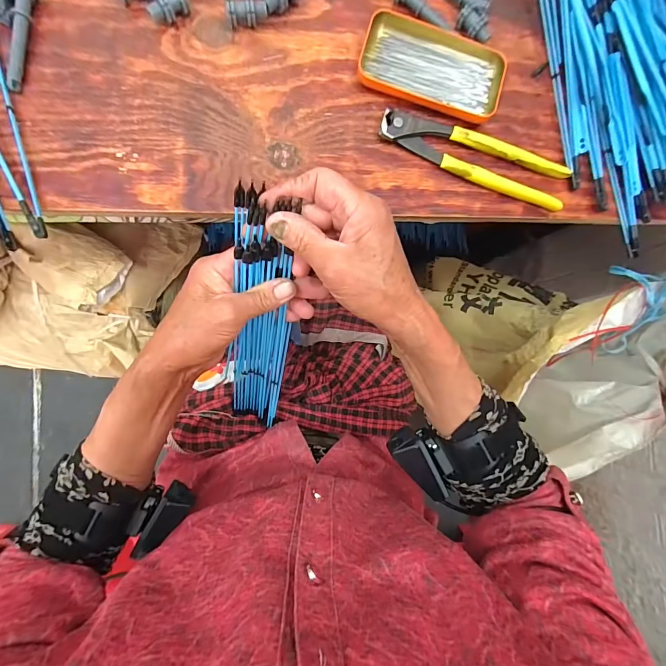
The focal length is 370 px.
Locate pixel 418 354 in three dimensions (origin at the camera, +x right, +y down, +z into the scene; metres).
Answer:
(0.064, 0.016, 0.274)

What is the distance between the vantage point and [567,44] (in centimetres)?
39.6

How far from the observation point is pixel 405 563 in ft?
0.83

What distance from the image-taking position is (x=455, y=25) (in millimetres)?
391

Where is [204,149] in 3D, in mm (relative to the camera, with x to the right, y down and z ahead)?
(-124, -176, 355)

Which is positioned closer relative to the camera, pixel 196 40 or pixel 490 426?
pixel 490 426

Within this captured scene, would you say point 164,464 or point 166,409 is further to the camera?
point 164,464

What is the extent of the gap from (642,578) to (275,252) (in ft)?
3.63

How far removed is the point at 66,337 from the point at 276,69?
2.326 ft

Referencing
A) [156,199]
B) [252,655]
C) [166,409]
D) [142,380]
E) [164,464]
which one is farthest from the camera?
[164,464]

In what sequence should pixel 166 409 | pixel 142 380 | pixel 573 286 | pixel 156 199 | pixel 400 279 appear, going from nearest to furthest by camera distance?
pixel 400 279 → pixel 142 380 → pixel 166 409 → pixel 156 199 → pixel 573 286

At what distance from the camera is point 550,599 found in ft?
0.75

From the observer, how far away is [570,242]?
963 mm

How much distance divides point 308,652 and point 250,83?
0.45 m

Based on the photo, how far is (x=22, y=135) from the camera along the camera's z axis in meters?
0.34

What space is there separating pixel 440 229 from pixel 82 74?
80.4cm

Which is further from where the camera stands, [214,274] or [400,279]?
[214,274]

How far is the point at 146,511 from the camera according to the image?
332 mm

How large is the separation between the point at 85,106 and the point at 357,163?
26.3 cm

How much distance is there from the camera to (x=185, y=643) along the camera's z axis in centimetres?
19.4

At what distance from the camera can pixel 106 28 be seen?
0.36m

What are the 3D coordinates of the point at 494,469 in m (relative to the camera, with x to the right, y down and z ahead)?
(0.130, 0.110, 0.297)

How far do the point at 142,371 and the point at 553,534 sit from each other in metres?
0.32
